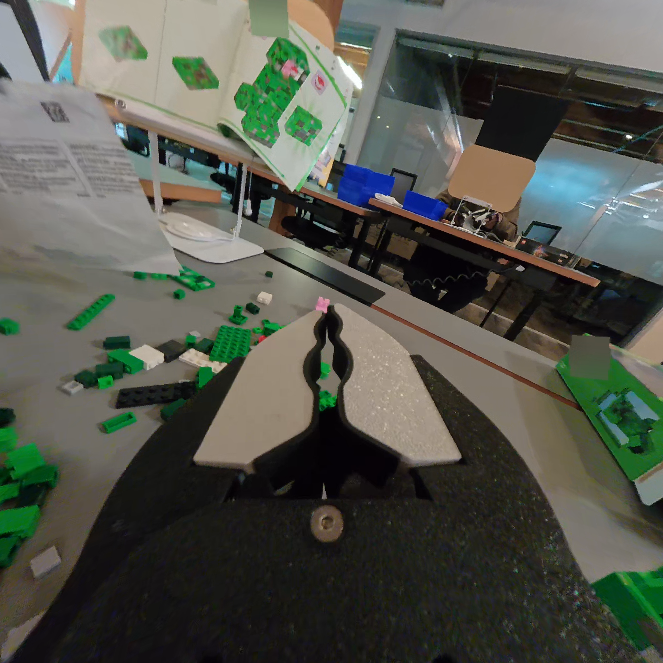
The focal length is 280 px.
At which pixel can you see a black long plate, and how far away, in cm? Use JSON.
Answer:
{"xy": [154, 393], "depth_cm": 19.8}

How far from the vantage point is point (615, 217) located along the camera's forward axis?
280.4 cm

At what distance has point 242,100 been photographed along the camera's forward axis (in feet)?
1.24

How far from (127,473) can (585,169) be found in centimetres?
413.0

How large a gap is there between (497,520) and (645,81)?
4307 millimetres

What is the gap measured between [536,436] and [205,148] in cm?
60.0

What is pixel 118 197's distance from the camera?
7.90 inches

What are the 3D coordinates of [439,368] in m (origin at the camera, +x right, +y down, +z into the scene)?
(0.145, 0.049, 0.373)

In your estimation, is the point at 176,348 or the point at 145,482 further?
the point at 176,348

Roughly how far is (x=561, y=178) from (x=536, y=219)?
0.41 meters

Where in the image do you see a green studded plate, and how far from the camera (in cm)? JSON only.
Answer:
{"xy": [229, 342], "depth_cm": 27.5}

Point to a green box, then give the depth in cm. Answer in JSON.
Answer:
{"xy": [617, 420], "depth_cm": 33.1}

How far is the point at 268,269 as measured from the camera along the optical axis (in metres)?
0.49

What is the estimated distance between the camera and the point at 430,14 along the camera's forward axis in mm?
2903

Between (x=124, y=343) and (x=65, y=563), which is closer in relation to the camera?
(x=65, y=563)

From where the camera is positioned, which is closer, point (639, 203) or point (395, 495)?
point (395, 495)

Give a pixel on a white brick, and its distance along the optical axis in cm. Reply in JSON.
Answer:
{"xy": [264, 297], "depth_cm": 38.0}

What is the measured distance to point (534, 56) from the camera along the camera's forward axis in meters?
2.70

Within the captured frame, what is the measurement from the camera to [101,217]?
20.8 centimetres

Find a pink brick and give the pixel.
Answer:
(322,304)

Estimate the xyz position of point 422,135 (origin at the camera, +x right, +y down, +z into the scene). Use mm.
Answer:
(1108, -2390, 3387)

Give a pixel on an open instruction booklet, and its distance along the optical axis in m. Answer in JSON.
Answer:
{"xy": [215, 86], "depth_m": 0.410}

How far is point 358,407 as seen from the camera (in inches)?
3.01
